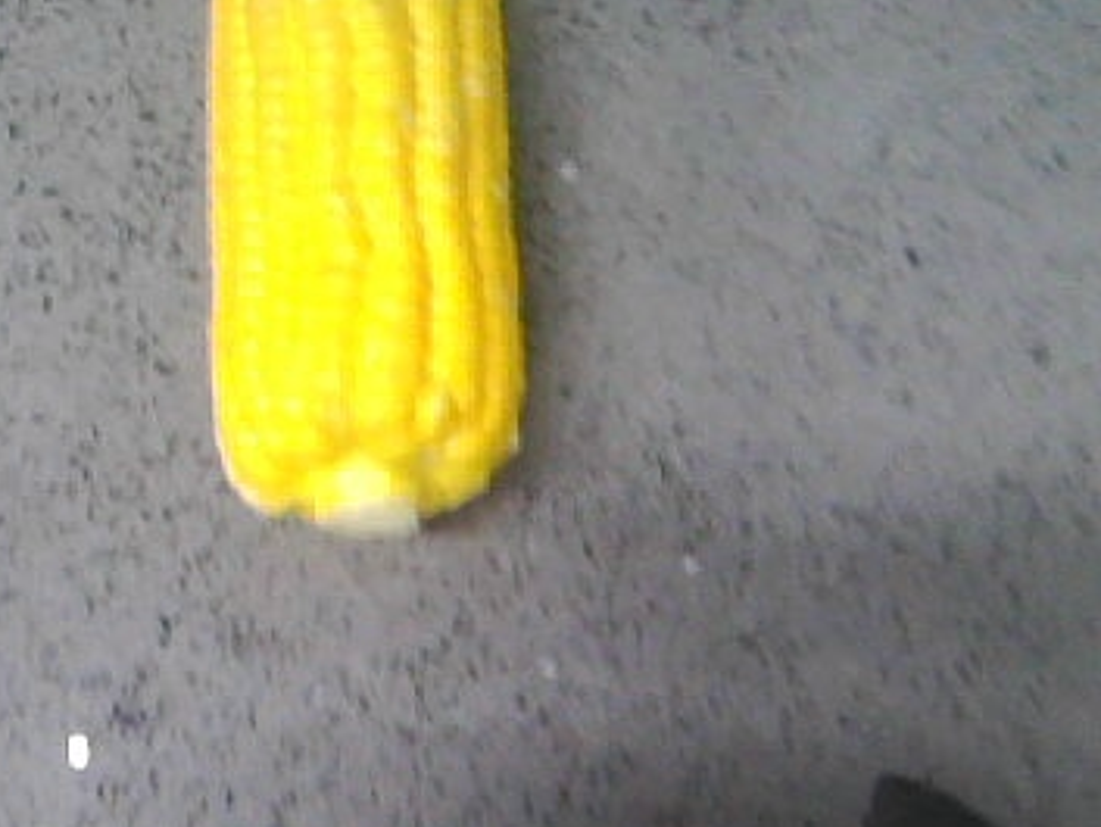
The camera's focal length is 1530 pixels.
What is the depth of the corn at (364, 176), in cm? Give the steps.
Physical size ≈ 4.6 cm
Edges: (213, 179), (506, 174)
Size in the image = √((506 - 213)² + (179 - 174)²) = 293 px
Depth = focal length · physical size / size in the image = 1530 · 4.6 / 293 = 24.0 cm
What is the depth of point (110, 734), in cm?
25.8
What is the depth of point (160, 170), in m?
0.28
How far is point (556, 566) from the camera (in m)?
0.27
